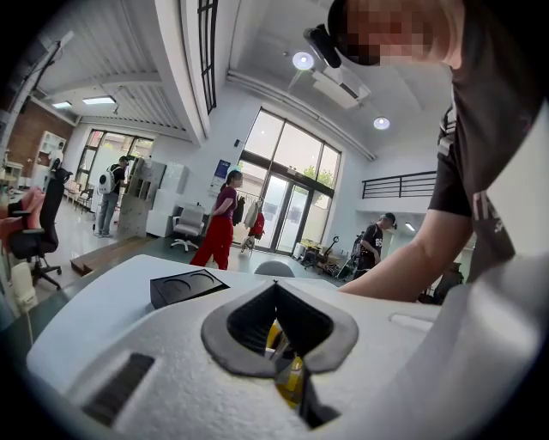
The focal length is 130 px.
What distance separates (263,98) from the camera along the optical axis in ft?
10.936

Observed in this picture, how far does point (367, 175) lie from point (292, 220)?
386.5cm

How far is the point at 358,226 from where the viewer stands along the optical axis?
484.9 centimetres

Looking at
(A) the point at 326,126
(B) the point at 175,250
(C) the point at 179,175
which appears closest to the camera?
(B) the point at 175,250

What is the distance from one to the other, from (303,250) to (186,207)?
341.4 cm

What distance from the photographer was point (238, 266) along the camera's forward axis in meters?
2.464

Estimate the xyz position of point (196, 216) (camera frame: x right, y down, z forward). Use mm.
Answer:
(-1674, -23, 2501)

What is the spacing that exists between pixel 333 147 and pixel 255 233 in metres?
4.516

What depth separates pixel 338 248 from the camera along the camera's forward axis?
14.829ft

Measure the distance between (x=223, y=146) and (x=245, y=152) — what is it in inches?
25.87

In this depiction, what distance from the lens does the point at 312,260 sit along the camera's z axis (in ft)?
12.427

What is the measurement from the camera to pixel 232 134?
3142mm

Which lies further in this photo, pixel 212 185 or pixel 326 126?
pixel 326 126

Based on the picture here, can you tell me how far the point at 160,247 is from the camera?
76.25 inches

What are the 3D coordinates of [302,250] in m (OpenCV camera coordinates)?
(0.865, 1.029, 3.993)

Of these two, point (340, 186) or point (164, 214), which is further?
point (340, 186)

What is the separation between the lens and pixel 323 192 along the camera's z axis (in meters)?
4.526

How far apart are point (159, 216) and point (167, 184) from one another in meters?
0.753

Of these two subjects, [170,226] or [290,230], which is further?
[290,230]

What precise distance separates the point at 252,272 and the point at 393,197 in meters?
4.927

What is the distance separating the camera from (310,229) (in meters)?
4.462

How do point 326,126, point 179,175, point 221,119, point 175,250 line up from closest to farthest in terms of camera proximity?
point 175,250 → point 179,175 → point 221,119 → point 326,126

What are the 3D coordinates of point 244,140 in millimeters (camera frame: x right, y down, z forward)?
(-867, -2169, 3262)
